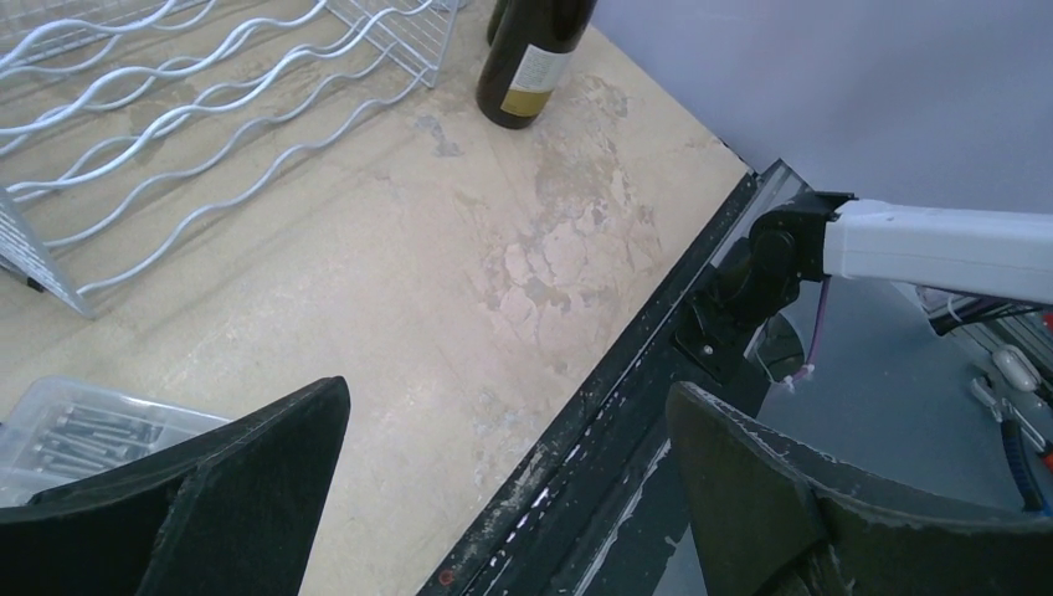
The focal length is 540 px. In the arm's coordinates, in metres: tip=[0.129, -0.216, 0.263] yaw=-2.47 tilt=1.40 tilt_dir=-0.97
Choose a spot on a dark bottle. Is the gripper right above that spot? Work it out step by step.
Dark bottle: pixel (543, 25)
Where the gripper would land: (376, 524)
Offset right in the image ≈ 0.067 m
Offset up in the image ≈ 0.402 m
Image right, in the arm's axes = (cos(yaw), sin(yaw)) = (cos(-2.47), sin(-2.47)) = (-0.783, -0.622)
Image up, in the arm's axes = (-sin(yaw), cos(yaw)) = (0.622, -0.783)
Move = offset right * image right + offset up * image up = 0.067 * (-0.783, -0.622) + 0.402 * (0.622, -0.783) = (0.198, -0.356) m
Target = tip + move = (0.129, -0.216) + (0.198, -0.356) = (0.327, -0.572) m
Length of the move = sqrt(0.198^2 + (-0.356)^2) = 0.407 m
Lined up (within 0.02 m)? 0.407 >= 0.02, so no
